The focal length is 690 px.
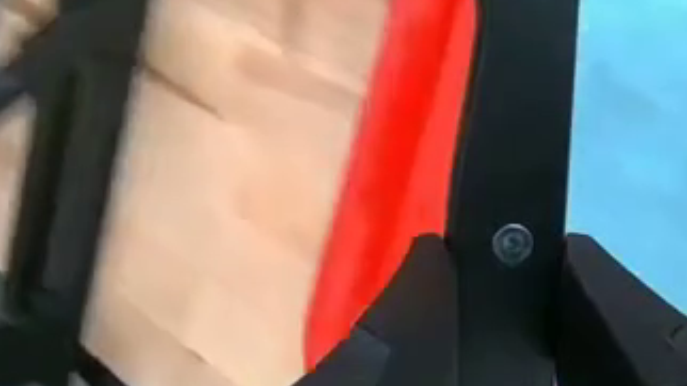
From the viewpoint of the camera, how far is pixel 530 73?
94mm

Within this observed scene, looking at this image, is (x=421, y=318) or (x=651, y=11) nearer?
(x=421, y=318)

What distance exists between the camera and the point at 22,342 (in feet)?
1.511

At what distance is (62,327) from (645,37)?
400mm

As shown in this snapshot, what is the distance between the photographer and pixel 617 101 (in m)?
0.240

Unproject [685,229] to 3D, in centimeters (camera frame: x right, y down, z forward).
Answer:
(11.9, 1.3, 22.8)

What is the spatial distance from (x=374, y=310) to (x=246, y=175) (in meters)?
0.304

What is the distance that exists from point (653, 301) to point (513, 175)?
27mm

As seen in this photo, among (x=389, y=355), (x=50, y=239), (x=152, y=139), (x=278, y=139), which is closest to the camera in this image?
(x=389, y=355)

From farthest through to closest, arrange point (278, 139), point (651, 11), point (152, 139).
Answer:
1. point (152, 139)
2. point (278, 139)
3. point (651, 11)

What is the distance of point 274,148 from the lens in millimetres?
363

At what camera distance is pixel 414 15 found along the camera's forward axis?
0.932 ft

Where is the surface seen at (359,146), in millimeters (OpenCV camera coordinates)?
(8, -21, 301)

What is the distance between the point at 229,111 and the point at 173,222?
0.258 feet

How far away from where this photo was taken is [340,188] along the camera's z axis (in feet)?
1.010

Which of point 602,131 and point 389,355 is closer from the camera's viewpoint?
point 389,355

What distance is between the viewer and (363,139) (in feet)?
0.983

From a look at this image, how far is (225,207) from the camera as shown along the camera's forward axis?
0.389 metres

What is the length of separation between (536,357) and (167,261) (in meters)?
0.351

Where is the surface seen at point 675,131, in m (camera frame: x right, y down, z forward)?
(0.115, -0.021, 0.228)

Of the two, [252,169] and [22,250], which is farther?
[22,250]

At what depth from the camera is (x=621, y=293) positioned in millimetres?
79

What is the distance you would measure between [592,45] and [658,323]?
19.4 centimetres
